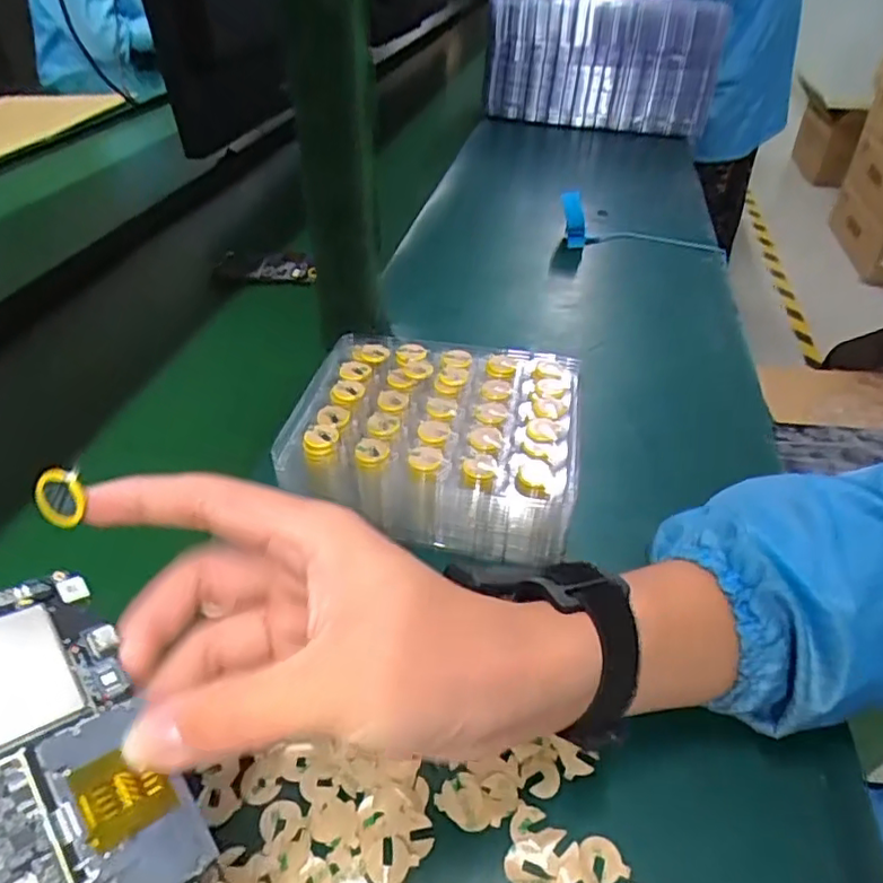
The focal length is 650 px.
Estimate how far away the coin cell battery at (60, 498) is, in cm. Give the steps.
Edges: (60, 467), (60, 528)
True size ≈ 2.2 cm
Apparent size = 528 - 467 = 61 px
Depth = focal length · true size / apparent size = 650 · 2.2 / 61 = 23.4 cm
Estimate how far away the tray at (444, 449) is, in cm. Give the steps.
Edges: (272, 446), (578, 446)
True size ≈ 19.7 cm
Apparent size = 578 - 272 = 306 px
Depth = focal length · true size / apparent size = 650 · 19.7 / 306 = 41.8 cm
